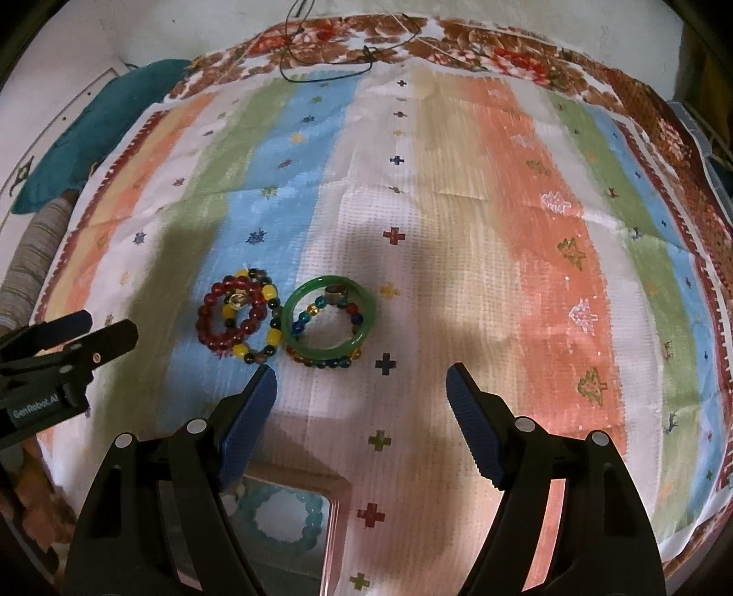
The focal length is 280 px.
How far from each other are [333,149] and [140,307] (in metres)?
0.29

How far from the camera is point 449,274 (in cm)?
22.7

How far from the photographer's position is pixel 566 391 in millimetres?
180

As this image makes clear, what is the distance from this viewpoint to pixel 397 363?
0.20 m

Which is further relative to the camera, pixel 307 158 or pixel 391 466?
pixel 307 158

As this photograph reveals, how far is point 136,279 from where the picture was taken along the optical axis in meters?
0.26

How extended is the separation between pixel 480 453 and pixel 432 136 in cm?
35.1

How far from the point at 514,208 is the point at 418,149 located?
0.13 metres

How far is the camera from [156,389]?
0.660 ft

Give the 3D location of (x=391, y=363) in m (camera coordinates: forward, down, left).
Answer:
(0.201, 0.046, -0.019)

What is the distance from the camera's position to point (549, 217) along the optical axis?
24.8 centimetres

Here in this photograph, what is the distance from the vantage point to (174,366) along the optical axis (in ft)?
0.69

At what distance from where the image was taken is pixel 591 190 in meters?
0.27

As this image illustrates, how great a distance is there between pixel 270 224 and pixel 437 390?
0.22m

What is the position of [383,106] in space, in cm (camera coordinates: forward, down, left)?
(35.4, -29.2, -2.7)

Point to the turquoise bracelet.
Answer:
(287, 514)

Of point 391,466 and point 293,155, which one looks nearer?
point 391,466
